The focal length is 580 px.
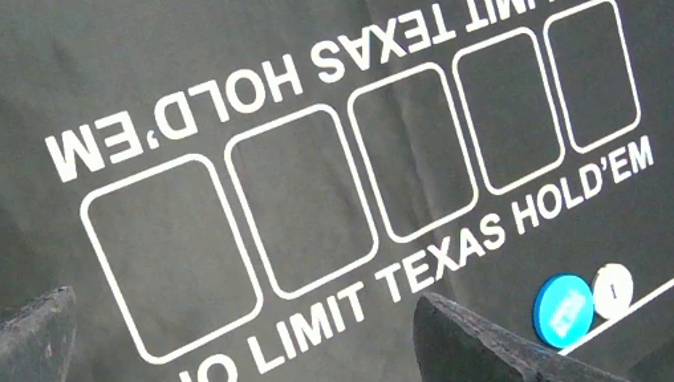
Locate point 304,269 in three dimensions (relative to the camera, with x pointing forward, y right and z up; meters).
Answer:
(0.319, -0.019, -0.044)

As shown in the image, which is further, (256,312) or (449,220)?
(449,220)

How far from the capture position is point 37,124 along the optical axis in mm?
252

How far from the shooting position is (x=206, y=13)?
29.3 centimetres

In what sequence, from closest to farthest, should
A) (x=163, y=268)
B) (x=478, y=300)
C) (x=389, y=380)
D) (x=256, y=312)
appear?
(x=163, y=268) < (x=256, y=312) < (x=389, y=380) < (x=478, y=300)

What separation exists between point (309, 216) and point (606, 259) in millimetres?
238

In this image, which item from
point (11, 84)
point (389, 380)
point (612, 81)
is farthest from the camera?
point (612, 81)

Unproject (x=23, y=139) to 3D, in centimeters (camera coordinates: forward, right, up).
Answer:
(24.9, -14.5, 2.4)

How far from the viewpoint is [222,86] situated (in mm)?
297

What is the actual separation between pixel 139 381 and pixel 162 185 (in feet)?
0.329

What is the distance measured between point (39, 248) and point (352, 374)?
0.616ft

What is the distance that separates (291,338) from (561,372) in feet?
0.763

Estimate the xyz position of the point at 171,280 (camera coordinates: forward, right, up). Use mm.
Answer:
(282, -84, -46)

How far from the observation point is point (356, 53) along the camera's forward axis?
0.336 metres

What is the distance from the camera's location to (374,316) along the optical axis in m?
0.341

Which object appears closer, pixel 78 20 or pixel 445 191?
pixel 78 20

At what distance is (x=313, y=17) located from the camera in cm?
32.3

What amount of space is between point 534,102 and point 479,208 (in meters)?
0.081

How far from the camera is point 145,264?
0.276 meters

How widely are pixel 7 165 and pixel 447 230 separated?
0.828 feet

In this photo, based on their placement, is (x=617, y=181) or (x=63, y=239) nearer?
(x=63, y=239)

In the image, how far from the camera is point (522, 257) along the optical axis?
397 millimetres

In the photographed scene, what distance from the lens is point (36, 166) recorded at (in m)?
0.251
